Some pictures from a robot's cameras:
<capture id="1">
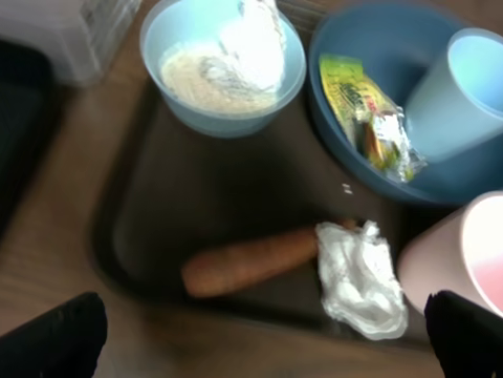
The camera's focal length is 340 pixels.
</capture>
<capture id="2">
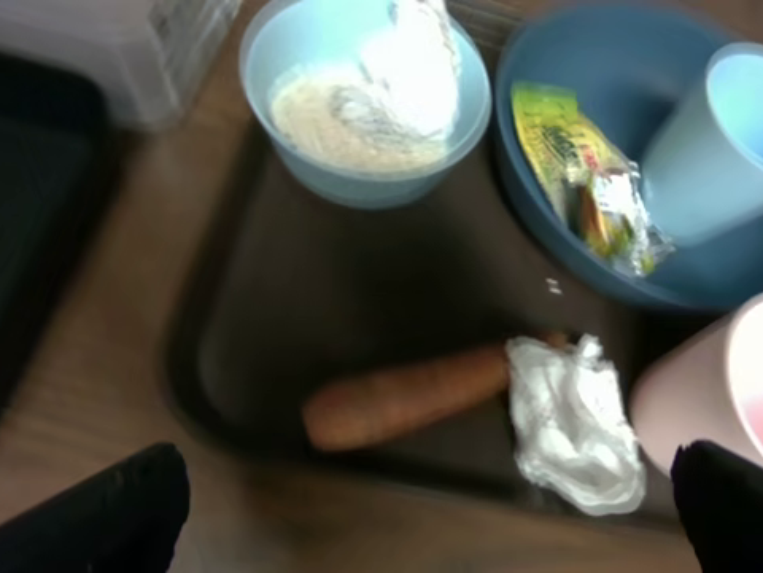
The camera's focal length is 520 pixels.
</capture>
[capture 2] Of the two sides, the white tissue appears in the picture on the right.
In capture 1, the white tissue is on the right.
